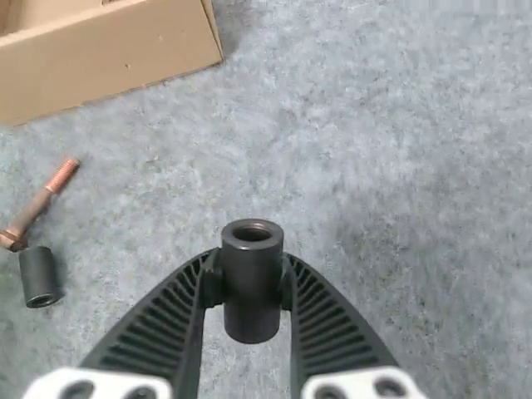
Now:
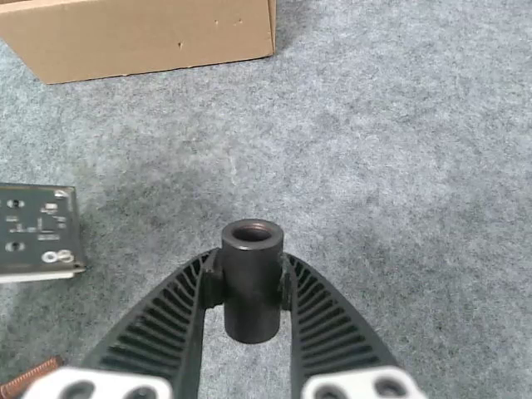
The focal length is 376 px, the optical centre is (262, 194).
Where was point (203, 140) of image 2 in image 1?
[166, 156]
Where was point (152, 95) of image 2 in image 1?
[110, 120]
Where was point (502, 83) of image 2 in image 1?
[449, 50]
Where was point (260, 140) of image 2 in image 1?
[221, 146]
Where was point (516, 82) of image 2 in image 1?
[463, 47]
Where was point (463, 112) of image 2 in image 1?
[415, 86]
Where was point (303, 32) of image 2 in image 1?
[249, 32]
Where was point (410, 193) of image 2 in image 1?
[374, 175]
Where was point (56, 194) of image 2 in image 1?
moved
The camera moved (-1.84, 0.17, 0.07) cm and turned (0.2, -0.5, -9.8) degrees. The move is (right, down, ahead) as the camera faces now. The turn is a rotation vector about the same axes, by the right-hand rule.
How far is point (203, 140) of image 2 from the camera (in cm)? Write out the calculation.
Match in image 1: (166, 156)
Lens distortion: small
Corrected for the turn = (166, 156) rotated by (-0.2, 0.5, 9.8) degrees = (177, 142)
Disparity in x = 177 − 203 = -26 px
Pixels from centre = 177 − 262 = -85 px
Depth = (focal length × move right − pixels from centre × move ahead) / disparity = (376 × (-1.84) − (-85) × 0.07) / (-26) = (-691.84 − (-5.95)) / (-26) = -685.89 / (-26) = 26.4 cm
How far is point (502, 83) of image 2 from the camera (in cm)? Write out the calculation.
Match in image 1: (449, 50)
Lens distortion: small
Corrected for the turn = (449, 50) rotated by (-0.2, 0.5, 9.8) degrees = (475, 85)
Disparity in x = 475 − 502 = -27 px
Pixels from centre = 475 − 262 = 213 px
Depth = (focal length × move right − pixels from centre × move ahead) / disparity = (376 × (-1.84) − 213 × 0.07) / (-27) = (-691.84 − 14.91) / (-27) = -706.75 / (-27) = 26.2 cm
